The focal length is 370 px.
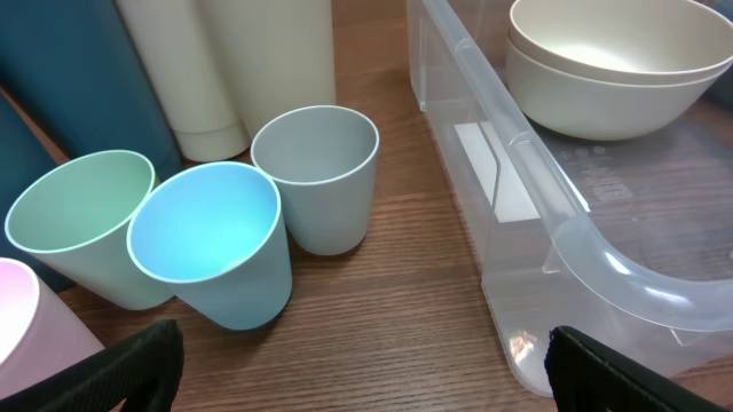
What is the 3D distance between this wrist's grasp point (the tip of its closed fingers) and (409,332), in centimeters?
13.8

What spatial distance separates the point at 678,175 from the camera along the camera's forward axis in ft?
0.99

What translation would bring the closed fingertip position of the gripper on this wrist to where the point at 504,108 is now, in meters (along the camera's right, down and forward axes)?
(0.059, -0.076, 0.062)

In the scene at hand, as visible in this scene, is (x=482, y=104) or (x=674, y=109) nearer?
(x=482, y=104)

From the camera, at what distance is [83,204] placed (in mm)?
229

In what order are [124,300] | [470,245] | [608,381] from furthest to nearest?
[470,245]
[124,300]
[608,381]

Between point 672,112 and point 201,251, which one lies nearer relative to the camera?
point 201,251

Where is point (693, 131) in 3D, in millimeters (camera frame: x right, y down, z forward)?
(298, -70, 338)

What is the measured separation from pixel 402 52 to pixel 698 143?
1.059ft

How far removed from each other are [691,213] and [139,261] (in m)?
0.36

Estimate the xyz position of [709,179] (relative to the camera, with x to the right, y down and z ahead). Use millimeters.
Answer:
(275, -23, 296)

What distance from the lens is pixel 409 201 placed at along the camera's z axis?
29.7 cm

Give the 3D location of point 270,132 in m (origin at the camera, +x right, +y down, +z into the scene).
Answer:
(-0.062, -0.048, 0.236)

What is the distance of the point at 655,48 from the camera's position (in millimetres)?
340

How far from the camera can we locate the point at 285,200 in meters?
0.21

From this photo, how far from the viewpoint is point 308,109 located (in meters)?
0.24

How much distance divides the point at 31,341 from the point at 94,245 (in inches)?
1.83

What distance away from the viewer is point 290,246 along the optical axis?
0.894 ft

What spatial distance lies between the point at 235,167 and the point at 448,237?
6.05 inches

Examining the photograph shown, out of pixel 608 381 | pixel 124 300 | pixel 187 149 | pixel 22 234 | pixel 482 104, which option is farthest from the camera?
pixel 187 149

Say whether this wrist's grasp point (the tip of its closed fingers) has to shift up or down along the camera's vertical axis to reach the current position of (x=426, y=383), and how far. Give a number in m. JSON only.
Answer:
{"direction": "down", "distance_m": 0.064}

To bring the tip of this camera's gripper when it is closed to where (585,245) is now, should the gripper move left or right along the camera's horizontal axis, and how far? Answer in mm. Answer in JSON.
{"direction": "right", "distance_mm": 68}

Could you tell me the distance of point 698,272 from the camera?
0.788 ft

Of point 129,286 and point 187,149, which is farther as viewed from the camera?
point 187,149

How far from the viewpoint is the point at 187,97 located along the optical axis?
28.3 cm

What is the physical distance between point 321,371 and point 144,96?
0.747ft

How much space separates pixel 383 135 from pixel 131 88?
206 millimetres
